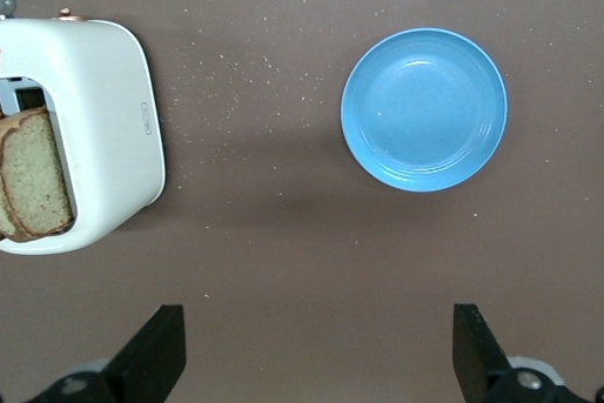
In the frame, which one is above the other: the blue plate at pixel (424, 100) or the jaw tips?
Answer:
The blue plate at pixel (424, 100).
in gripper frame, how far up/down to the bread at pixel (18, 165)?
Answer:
1.0 inches up.
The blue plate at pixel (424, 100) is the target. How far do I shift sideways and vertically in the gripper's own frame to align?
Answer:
4.0 inches to the right, 3.1 inches up.
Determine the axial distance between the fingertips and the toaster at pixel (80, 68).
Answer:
~10.3 inches.
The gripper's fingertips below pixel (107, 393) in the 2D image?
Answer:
No.
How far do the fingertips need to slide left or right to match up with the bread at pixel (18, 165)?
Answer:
10.4 inches to the left.
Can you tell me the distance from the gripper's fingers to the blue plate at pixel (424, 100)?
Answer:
~16.5 inches.
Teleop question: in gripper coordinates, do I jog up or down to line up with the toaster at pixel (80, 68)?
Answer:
Up.
